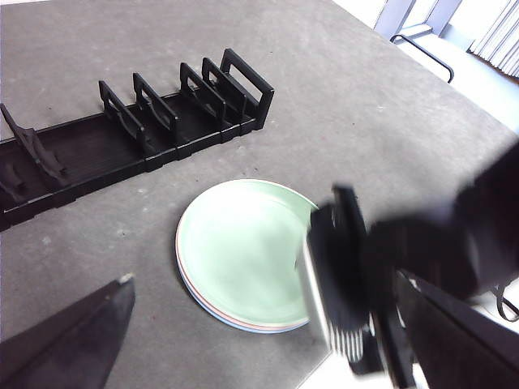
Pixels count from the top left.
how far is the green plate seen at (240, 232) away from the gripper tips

The green plate seen at (240, 232) lies roughly 35.5 cm from the fingertips.

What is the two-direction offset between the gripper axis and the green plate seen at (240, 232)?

To line the gripper up with the green plate seen at (240, 232) in its own frame, it should move 3.4 cm left and 14.2 cm down.

